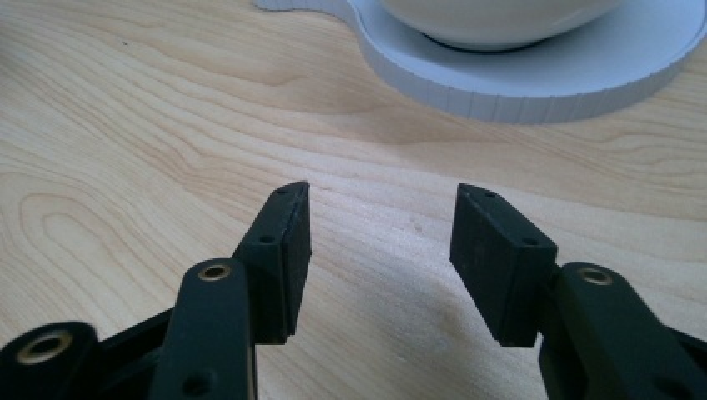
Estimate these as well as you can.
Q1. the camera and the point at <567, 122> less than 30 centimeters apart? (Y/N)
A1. Y

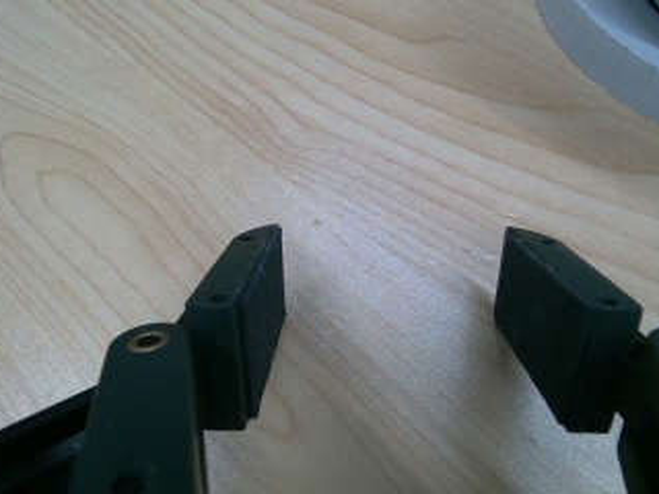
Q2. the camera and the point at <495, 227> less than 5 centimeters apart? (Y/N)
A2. N

